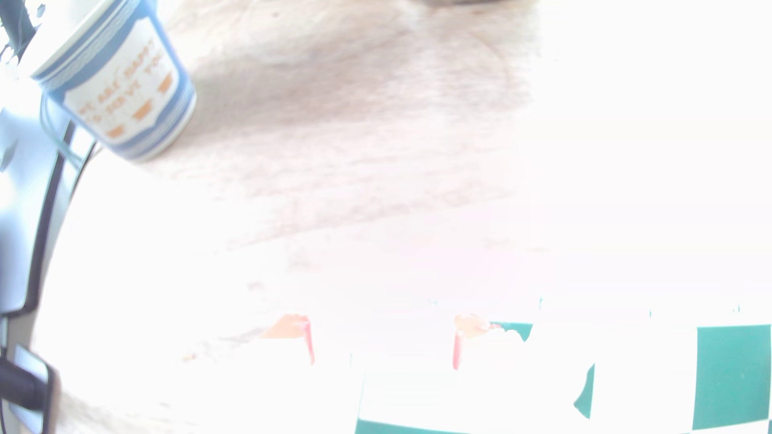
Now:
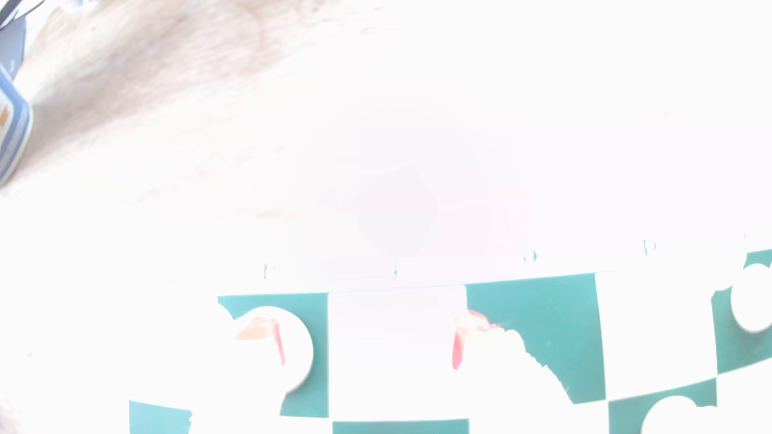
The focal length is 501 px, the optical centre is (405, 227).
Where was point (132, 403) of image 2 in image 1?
[360, 420]
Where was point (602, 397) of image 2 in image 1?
[764, 414]
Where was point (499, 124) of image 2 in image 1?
[715, 199]
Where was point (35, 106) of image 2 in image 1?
[197, 82]
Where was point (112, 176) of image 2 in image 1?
[339, 181]
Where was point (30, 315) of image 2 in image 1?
[196, 312]
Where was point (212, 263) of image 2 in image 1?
[479, 288]
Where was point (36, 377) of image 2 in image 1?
[197, 382]
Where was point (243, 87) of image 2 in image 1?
[498, 122]
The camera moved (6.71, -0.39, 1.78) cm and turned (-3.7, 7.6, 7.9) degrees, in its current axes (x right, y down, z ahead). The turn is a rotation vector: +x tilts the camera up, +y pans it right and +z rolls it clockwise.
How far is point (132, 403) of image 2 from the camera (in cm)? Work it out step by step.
Match in image 1: (360, 420)
Lens distortion: too large to triangulate
Estimated depth: about 13.5 cm
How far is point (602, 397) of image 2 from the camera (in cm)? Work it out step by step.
Match in image 1: (764, 414)
Lens distortion: too large to triangulate
Estimated depth: about 11.9 cm
